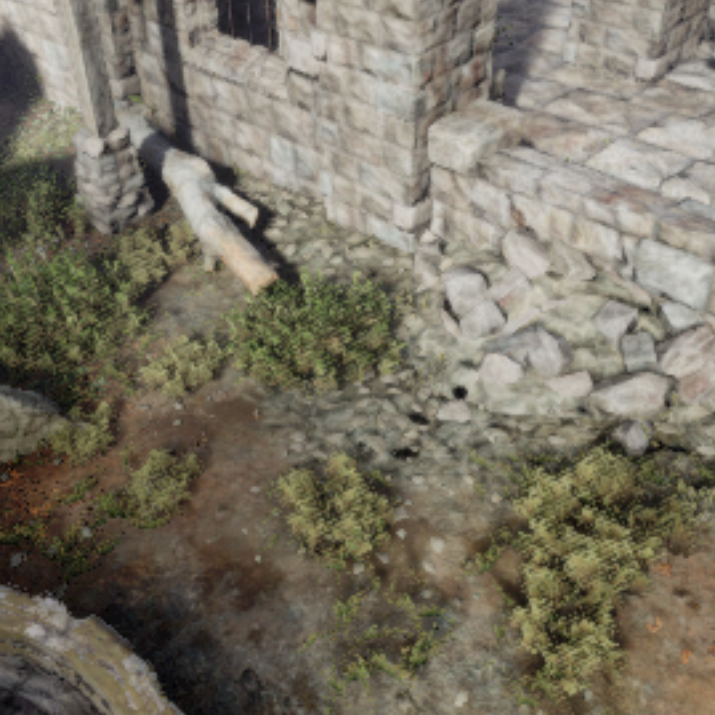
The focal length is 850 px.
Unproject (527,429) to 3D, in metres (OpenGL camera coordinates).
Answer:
(1.32, -0.52, -7.24)

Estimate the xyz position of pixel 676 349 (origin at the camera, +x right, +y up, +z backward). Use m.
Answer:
(2.54, 0.13, -7.36)

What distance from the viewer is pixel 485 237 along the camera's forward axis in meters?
8.90

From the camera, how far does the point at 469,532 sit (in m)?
6.51

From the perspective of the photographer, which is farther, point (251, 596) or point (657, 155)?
point (657, 155)

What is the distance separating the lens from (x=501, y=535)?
642 centimetres

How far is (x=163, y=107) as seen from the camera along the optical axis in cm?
1175

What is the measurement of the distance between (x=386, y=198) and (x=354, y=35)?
1.78 metres

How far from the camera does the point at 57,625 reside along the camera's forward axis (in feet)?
18.1

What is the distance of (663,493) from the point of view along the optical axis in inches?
266

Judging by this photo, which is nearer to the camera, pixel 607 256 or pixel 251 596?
pixel 251 596

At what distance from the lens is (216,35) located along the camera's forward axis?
1066cm

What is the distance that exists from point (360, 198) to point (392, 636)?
197 inches

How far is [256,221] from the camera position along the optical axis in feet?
31.7

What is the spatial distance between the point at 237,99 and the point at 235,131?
0.51 meters

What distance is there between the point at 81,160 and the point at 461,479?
6128 mm

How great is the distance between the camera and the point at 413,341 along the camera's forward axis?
26.7 ft

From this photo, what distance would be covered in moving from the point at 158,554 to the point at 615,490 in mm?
3353

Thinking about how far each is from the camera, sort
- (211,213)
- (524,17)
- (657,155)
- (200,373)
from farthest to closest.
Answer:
(524,17)
(657,155)
(211,213)
(200,373)

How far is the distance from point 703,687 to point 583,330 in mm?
2968

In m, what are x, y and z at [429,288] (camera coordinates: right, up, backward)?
(0.68, 0.74, -8.63)

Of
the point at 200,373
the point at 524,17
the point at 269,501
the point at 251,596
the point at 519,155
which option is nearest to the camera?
the point at 251,596

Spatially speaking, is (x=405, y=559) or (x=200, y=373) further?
(x=200, y=373)
